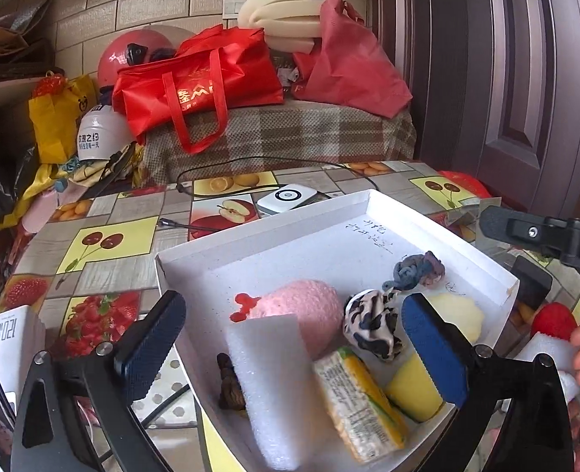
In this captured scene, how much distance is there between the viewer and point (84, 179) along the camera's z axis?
545 mm

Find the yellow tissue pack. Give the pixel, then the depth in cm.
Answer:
[360,407], 11.3 cm

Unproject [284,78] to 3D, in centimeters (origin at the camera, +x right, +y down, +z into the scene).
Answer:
(-1.7, -46.5, 67.4)

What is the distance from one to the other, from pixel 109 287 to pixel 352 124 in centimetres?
60.3

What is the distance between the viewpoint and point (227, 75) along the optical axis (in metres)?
0.47

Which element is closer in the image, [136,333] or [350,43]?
[136,333]

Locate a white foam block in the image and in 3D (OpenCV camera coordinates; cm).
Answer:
[273,388], at (-0.9, 7.9, 11.9)

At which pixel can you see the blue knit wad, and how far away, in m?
(417, 271), 0.235 m

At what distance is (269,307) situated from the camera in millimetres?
186

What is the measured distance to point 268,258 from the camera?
293mm

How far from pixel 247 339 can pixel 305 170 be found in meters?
0.43

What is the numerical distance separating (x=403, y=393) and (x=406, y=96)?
2.118 ft

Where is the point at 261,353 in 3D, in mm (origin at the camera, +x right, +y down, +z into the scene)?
(-16, 64, 131)

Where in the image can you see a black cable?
(256,158)

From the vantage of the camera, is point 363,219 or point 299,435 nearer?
point 299,435

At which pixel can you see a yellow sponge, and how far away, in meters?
[413, 386], 0.140 meters

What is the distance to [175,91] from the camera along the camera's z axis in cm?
46.2

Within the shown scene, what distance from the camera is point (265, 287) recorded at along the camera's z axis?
257 millimetres

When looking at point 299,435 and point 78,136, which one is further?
point 78,136

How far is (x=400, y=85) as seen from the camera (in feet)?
1.75

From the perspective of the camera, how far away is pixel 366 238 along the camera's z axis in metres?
0.32

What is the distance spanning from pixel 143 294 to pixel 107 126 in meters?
0.57

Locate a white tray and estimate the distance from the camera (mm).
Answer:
[262,252], 301 mm
